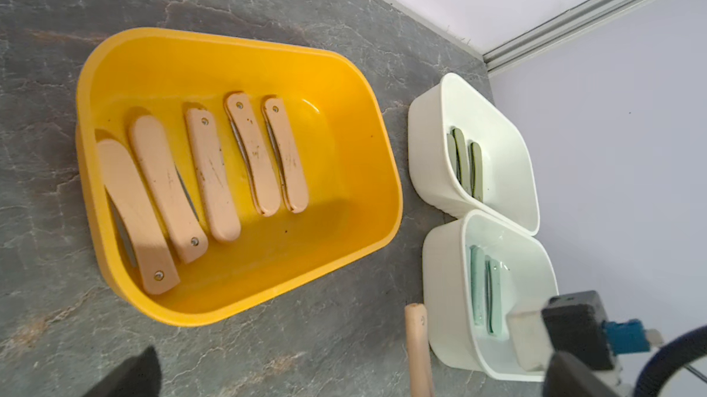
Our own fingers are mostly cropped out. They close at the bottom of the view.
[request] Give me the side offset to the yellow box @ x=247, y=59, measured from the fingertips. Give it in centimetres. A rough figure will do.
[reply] Left by 7 centimetres.
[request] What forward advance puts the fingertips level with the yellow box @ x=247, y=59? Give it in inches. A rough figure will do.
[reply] 9 inches.
